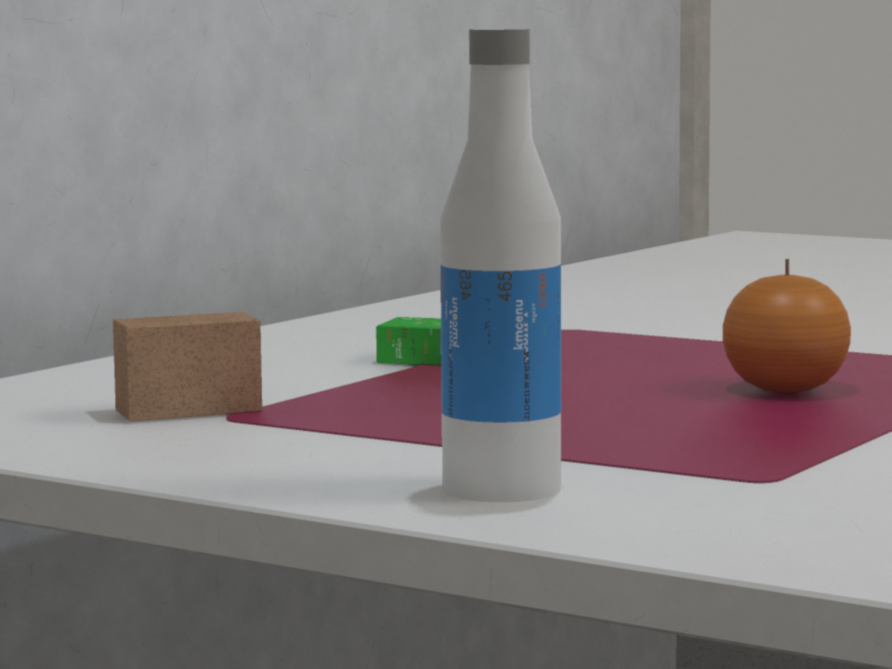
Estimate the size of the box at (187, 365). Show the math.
Physical size ≈ 8.7 cm
Edge pixels: (114, 370), (260, 362)
Apparent size = √((260 − 114)² + (370 − 362)²) = 146 px
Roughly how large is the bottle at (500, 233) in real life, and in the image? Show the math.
Physical size ≈ 23.2 cm
Edge pixels: (500, 29), (500, 502)
Apparent size = 502 − 29 = 473 px
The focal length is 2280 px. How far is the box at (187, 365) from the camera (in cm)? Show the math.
Distance = focal length × physical size / apparent size = 2280 × 8.7 / 146 = 135.9 cm
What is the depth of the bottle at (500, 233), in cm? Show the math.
Distance = focal length × physical size / apparent size = 2280 × 23.2 / 473 = 111.8 cm
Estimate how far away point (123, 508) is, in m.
1.16
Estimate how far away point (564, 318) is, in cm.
175.2
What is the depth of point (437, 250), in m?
2.04
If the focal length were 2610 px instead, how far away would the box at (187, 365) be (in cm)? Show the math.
Distance = focal length × physical size / apparent size = 2610 × 8.7 / 146 = 155.5 cm
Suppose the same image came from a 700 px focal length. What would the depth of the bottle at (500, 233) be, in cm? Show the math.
Distance = focal length × physical size / apparent size = 700 × 23.2 / 473 = 34.3 cm
